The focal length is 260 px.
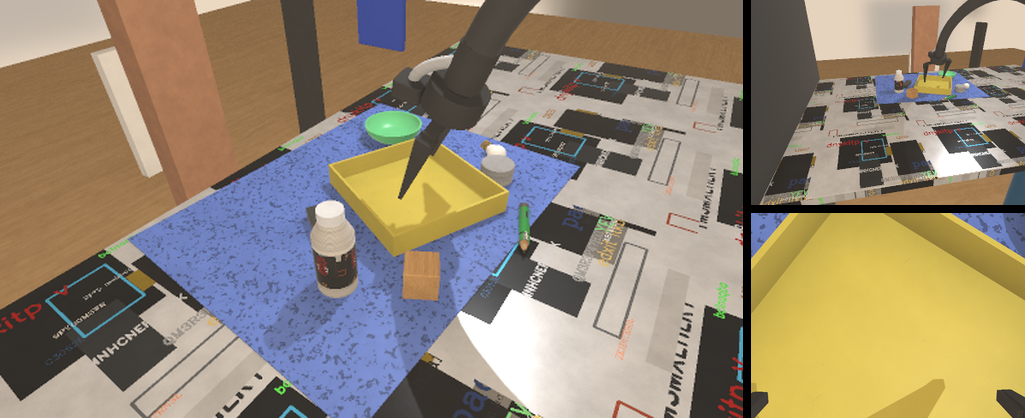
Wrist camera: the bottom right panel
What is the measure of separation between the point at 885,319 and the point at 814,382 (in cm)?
5.7

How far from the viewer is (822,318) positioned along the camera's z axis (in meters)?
0.161

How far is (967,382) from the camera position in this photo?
0.534 feet

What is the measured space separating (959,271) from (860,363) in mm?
91

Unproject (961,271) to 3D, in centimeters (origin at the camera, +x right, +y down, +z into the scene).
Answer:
(5.0, -3.0, 17.9)

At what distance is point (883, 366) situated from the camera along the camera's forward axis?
0.159 metres

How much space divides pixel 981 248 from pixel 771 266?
0.404 feet

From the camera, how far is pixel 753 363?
0.151 m

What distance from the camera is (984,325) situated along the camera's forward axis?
0.566 ft

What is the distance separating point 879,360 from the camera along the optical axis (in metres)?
0.160

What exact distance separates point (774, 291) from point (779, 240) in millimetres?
36

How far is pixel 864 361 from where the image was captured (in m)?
0.158

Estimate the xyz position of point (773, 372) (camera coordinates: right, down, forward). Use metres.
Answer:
(-0.066, 0.033, 0.151)

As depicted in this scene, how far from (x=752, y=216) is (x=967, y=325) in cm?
15.9

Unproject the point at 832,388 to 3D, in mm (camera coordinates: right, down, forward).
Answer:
(-33, 43, 153)

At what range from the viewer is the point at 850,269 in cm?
17.0

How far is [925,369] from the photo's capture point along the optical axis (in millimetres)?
162
